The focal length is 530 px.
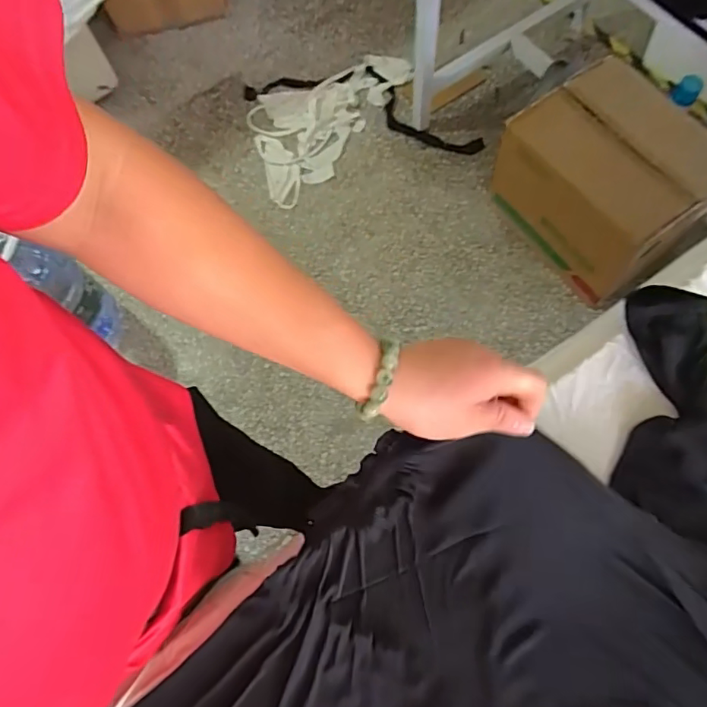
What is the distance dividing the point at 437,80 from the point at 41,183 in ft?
5.644

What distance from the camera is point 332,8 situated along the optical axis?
6.474ft

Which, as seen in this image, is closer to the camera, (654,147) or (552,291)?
(654,147)

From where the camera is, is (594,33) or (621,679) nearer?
(621,679)

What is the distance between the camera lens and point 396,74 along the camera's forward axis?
1854 millimetres

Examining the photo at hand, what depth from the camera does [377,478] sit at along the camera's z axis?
1.522ft

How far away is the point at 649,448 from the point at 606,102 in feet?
3.753

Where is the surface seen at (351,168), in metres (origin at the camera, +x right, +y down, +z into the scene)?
(-0.002, -0.579, 1.728)

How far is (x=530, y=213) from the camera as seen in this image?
4.964 feet

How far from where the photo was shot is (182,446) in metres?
0.488

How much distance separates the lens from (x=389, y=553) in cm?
45.2

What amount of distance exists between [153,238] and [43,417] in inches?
5.20

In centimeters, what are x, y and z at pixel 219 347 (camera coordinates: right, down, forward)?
(-38.3, -1.3, 153.5)

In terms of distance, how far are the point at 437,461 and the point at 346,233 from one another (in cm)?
129.0

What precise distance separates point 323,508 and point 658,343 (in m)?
0.343

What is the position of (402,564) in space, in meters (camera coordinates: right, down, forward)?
(0.043, 0.185, 0.448)

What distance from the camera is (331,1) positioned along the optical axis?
2.029 meters

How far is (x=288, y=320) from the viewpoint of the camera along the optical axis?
1.195 feet

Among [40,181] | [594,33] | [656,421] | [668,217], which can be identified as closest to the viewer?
[40,181]

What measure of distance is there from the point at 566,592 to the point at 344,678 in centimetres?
19.7

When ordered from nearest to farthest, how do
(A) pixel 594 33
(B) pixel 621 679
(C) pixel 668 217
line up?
1. (B) pixel 621 679
2. (C) pixel 668 217
3. (A) pixel 594 33

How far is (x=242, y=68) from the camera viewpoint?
1960 millimetres

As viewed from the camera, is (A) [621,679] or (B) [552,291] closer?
(A) [621,679]
